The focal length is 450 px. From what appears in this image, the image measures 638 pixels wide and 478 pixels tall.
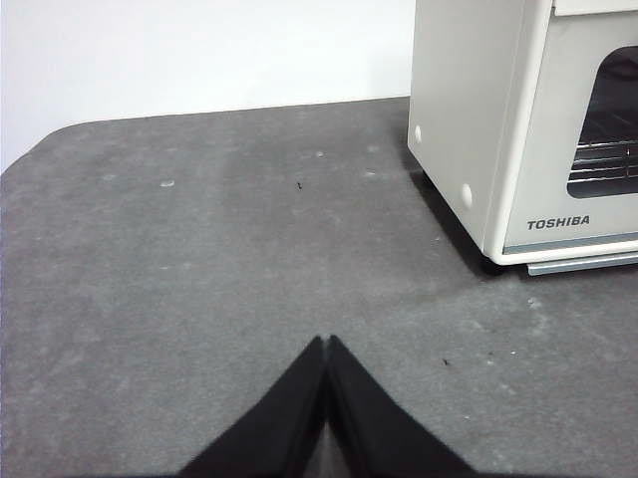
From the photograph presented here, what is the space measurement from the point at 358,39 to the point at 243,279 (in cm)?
46.9

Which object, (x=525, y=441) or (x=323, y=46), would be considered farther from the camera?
(x=323, y=46)

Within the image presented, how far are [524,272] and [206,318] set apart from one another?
9.08 inches

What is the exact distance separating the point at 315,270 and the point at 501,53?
19.2 centimetres

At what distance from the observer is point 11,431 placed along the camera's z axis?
24.3 cm

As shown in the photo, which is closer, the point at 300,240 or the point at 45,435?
the point at 45,435

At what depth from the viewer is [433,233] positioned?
15.13 inches

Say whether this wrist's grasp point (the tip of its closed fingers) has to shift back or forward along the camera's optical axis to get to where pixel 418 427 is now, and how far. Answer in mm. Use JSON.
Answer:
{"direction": "back", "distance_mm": 49}

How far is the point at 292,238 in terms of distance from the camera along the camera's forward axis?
38.8cm

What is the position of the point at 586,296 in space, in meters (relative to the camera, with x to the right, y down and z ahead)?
(0.177, 0.039, 0.310)

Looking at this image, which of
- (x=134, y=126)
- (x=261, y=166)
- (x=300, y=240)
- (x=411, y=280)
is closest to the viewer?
(x=411, y=280)

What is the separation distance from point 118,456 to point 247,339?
0.09 metres

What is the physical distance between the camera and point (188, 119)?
2.213 feet

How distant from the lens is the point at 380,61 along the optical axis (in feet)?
2.25

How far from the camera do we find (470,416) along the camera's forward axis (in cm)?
23.8

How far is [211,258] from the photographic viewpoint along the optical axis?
369 millimetres

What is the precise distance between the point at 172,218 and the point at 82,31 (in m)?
0.37

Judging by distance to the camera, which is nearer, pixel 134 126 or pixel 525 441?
pixel 525 441

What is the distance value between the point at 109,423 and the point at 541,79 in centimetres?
29.1

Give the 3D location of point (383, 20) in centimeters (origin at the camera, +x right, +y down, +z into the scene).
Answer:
(8.2, -31.6, 65.5)

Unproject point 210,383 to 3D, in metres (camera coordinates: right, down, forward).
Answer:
(-0.067, 0.084, 0.264)

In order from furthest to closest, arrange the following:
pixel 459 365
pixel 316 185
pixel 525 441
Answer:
pixel 316 185 → pixel 459 365 → pixel 525 441

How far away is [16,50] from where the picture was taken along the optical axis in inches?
24.35

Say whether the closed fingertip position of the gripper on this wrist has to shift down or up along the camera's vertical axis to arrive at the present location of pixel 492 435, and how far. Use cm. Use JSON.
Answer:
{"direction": "down", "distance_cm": 6.9}

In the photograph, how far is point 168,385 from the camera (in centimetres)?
26.4

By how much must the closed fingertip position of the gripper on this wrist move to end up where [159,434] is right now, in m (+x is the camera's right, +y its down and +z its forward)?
(-0.089, 0.073, 0.115)

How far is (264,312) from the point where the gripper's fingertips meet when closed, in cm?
19.5
